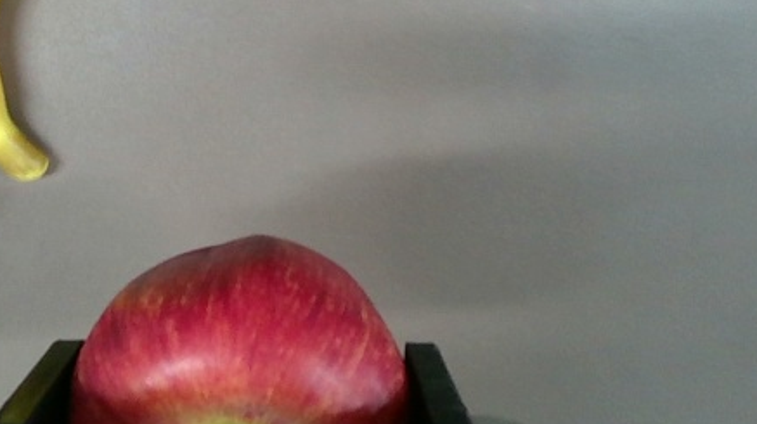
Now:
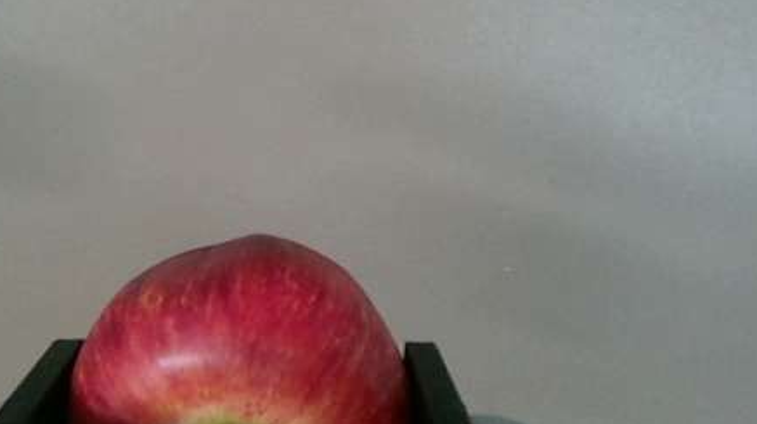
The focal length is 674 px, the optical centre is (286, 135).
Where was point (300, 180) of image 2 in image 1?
[628, 258]
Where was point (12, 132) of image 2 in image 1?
hidden
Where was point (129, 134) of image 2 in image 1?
[395, 277]
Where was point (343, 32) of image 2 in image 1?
[626, 55]
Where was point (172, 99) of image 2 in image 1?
[436, 216]
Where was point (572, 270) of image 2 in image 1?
out of view
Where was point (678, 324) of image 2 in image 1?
out of view
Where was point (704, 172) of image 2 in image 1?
out of view
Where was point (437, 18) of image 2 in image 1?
out of view
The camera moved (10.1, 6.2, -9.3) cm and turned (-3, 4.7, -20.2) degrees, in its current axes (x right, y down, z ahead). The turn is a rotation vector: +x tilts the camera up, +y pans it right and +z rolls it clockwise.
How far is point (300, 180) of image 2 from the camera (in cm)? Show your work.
Match in image 1: (628, 258)
Lens distortion: small
Without the rotation = (628, 258) rotated by (3, -4.7, 20.2) degrees = (505, 315)
Shift in x = 505 - 300 = 205 px
Pixels from centre = 505 - 286 = 219 px
Depth = (focal length * move right - pixels from centre * move ahead) / shift = (674 * 10.1 - 219 * (-9.3)) / 205 = (6807.4 - (-2036.7)) / 205 = 8844.1 / 205 = 43.1 cm
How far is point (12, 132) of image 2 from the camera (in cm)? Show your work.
Match in image 1: hidden, so can't triangulate
Estimated depth: about 42.3 cm
